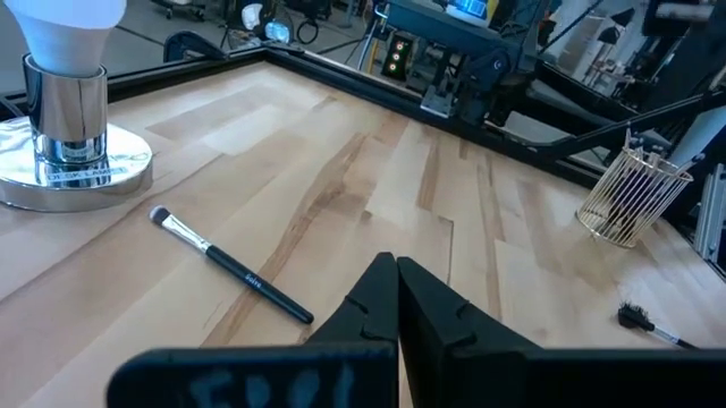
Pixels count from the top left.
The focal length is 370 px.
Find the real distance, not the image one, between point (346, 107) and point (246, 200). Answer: 307 mm
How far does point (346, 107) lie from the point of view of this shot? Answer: 560 mm
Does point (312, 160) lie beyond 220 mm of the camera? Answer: yes
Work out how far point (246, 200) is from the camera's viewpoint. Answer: 298 mm
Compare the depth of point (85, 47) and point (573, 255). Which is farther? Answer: point (573, 255)
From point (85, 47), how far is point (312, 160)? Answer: 211 mm
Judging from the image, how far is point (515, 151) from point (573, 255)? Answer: 251 mm
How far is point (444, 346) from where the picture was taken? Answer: 61 mm
